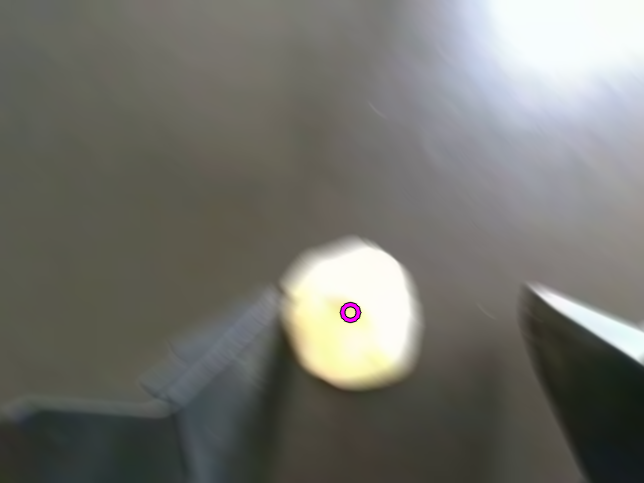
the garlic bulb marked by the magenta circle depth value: 10.8 cm
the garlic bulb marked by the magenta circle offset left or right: 1.7 cm to the left
